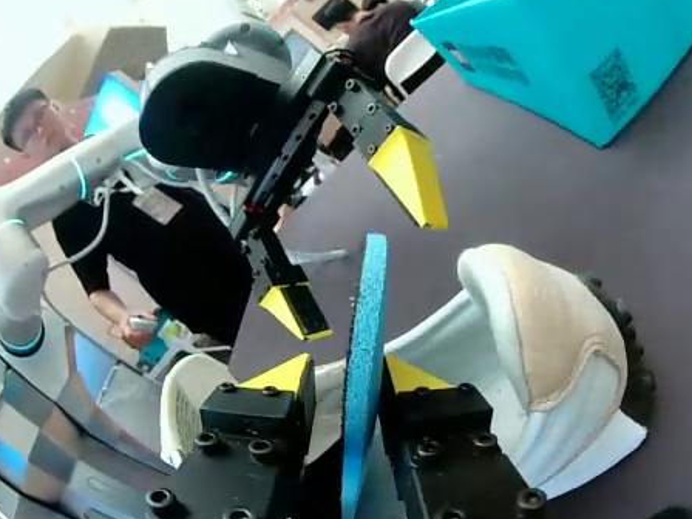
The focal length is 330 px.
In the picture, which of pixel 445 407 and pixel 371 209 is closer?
pixel 445 407

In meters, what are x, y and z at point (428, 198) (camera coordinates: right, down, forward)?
(0.031, -0.023, 0.118)

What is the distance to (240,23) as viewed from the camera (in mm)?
186

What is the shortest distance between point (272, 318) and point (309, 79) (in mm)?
455

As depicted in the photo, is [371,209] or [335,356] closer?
[335,356]

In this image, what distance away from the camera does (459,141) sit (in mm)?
384

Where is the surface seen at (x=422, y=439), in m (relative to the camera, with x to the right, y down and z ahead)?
(0.019, 0.045, 0.070)

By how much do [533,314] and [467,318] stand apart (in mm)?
64

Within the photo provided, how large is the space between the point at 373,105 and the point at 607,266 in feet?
0.542

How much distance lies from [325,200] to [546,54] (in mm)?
598

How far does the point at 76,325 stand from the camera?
74.58 inches

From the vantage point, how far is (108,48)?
3.773 metres

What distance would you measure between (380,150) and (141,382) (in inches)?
106.37

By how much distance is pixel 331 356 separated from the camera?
1.119 feet

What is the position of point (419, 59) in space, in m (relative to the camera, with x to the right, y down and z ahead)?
(0.353, -0.950, 1.313)

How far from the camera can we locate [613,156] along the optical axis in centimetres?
17.5

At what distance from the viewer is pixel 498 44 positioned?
0.215 meters

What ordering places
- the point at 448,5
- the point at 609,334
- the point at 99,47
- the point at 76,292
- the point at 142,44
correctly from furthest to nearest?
the point at 142,44, the point at 99,47, the point at 76,292, the point at 448,5, the point at 609,334

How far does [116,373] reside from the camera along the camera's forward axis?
6.363 feet

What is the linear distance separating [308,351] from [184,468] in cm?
33.6

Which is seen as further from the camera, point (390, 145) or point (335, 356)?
point (335, 356)

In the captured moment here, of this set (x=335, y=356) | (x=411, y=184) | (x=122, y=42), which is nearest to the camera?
(x=411, y=184)

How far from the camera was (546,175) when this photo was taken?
23.2cm
